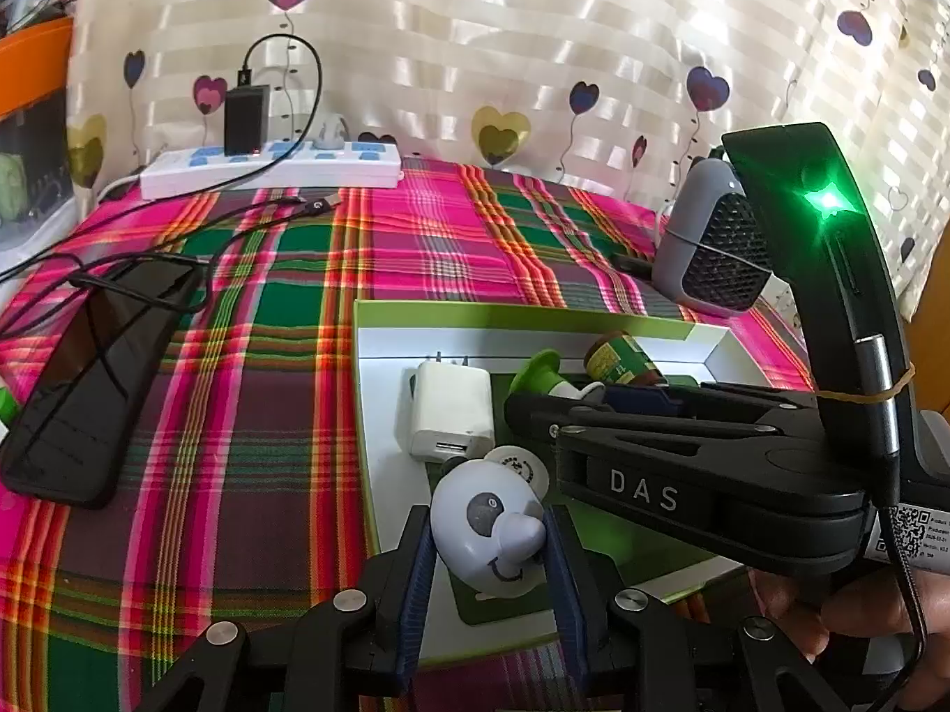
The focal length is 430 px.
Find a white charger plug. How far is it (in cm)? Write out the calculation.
Position in the image: (453, 407)
Opposite edges: (412, 410), (492, 412)
Span in pixels = √((492 − 412)² + (412 − 410)²) = 80 px
Actual span ≈ 3.2 cm
Distance from the camera = focal length × actual span ÷ span in pixels = 430 × 3.2 ÷ 80 = 17.2 cm
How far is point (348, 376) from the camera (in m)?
0.192
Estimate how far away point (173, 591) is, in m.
0.110
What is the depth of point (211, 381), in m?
0.170
